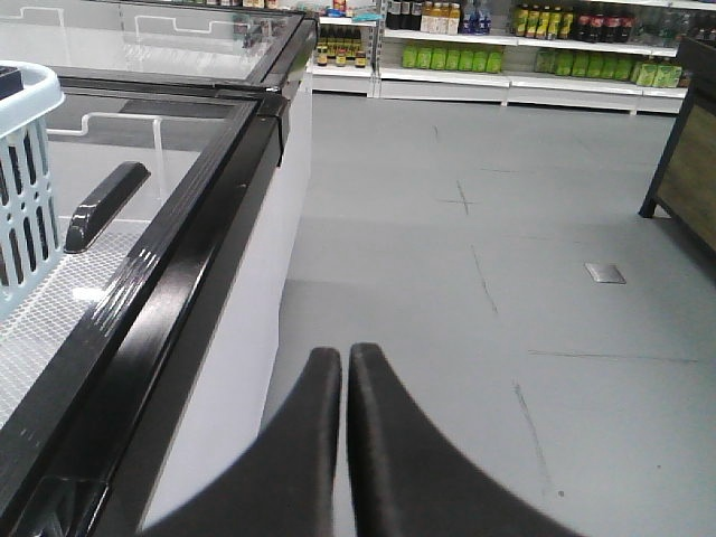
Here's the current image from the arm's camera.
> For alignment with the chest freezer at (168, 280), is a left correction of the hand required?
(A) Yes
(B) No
A
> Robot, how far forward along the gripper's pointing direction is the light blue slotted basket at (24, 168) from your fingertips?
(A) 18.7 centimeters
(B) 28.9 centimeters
B
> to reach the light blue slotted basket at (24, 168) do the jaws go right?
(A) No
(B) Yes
A
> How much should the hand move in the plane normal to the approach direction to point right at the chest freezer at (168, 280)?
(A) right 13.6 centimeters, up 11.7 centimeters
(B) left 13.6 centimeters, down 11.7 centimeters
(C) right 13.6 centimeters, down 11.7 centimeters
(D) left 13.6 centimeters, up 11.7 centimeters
B
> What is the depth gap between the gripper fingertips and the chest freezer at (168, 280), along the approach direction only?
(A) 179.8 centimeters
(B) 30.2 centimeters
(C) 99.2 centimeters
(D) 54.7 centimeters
B
